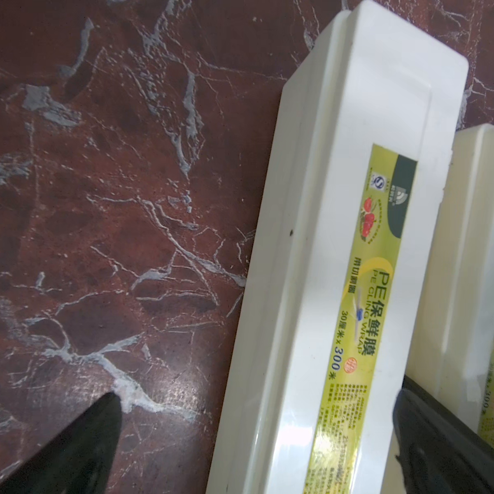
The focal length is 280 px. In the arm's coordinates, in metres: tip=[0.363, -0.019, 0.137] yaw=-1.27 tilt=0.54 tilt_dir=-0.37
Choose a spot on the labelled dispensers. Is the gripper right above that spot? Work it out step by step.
Labelled dispensers: at (344, 299)
Spot straight below the gripper: (199, 309)
Offset right in the image: about 0.056 m
Offset up in the image: about 0.023 m
Image right, in the arm's axes = (cos(yaw), sin(yaw)) = (cos(-1.27), sin(-1.27)) = (0.296, -0.955)
Image up, in the arm's axes = (-sin(yaw), cos(yaw)) = (0.955, 0.296)
Move = offset right * image right + offset up * image up = 0.056 * (0.296, -0.955) + 0.023 * (0.955, 0.296) = (0.039, -0.047) m
New position = tip + move = (0.363, -0.019) + (0.039, -0.047) = (0.402, -0.066) m
Distance to move = sqrt(0.039^2 + (-0.047)^2) = 0.061 m
Lined up (within 0.02 m)? 0.061 >= 0.02, so no
